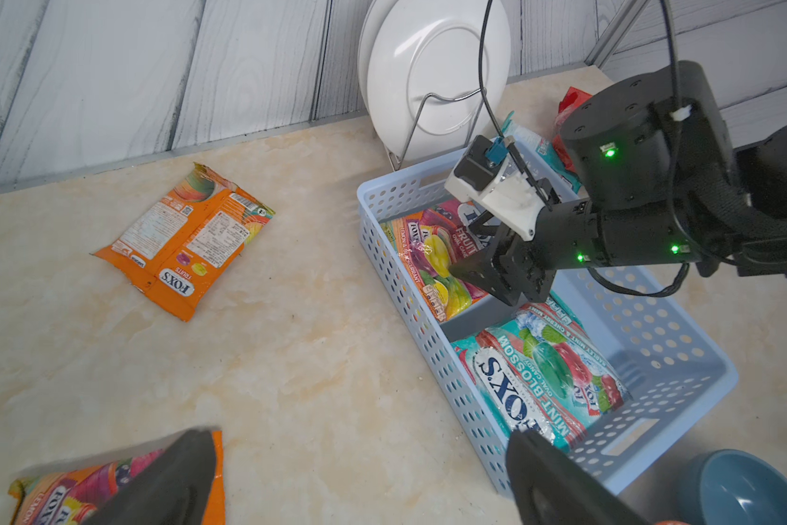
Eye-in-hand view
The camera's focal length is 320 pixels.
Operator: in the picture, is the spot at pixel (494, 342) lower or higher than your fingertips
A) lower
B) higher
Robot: B) higher
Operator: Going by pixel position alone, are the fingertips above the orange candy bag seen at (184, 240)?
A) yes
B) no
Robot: B) no
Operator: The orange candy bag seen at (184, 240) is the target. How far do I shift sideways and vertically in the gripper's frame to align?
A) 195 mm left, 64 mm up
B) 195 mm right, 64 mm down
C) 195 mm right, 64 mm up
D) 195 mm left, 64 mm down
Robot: D) 195 mm left, 64 mm down
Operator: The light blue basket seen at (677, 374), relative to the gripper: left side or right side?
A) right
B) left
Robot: A) right
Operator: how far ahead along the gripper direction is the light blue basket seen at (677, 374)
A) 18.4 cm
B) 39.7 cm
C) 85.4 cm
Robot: A) 18.4 cm
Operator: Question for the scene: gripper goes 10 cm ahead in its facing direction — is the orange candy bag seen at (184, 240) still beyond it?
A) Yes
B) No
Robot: A) Yes
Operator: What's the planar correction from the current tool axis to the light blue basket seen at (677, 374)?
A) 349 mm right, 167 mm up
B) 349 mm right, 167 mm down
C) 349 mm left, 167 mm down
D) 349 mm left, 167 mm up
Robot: B) 349 mm right, 167 mm down
